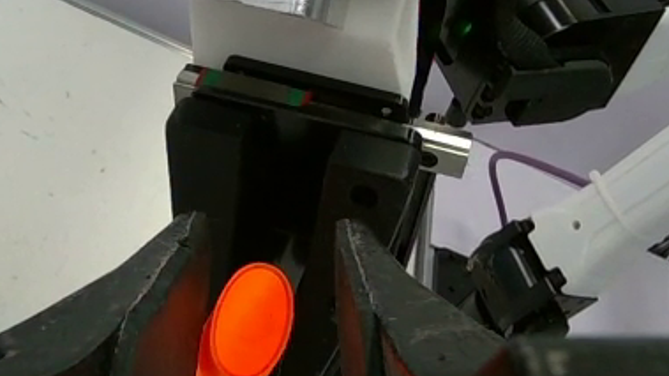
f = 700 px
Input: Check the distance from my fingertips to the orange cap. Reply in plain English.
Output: The fingertips are 21 millimeters from the orange cap.
